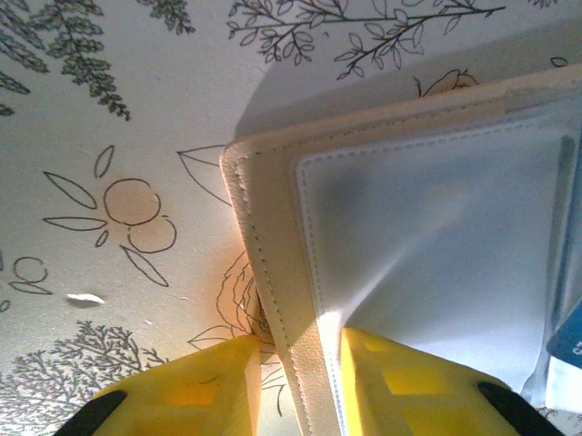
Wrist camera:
* **the tan card holder at 436,237 distance from lens:** 8 cm.
* **d(the tan card holder at 436,237, pixel 117,200):** 7 cm.
* **range pixel 153,356 to pixel 355,121:** 7 cm.
